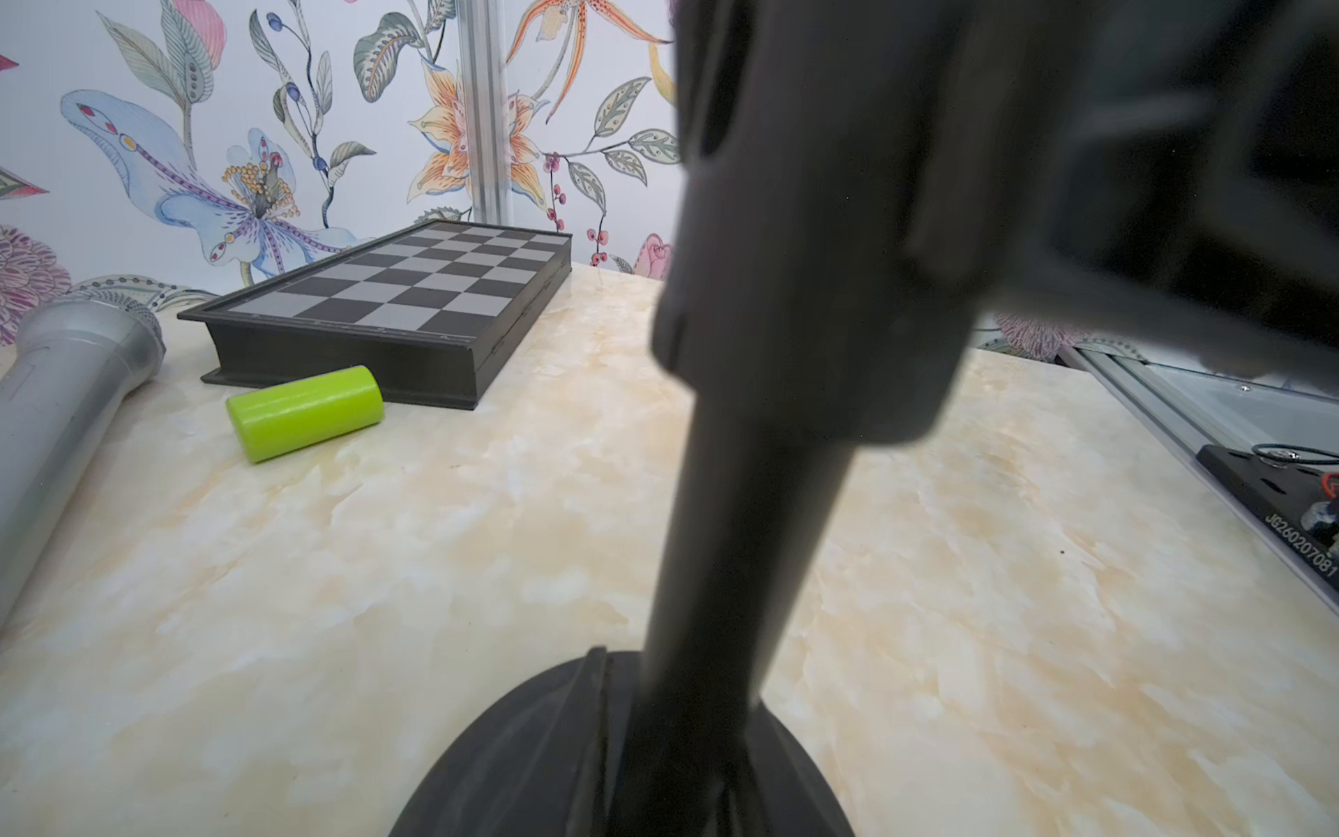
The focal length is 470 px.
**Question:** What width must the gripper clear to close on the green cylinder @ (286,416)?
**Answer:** approx. 2.8 cm

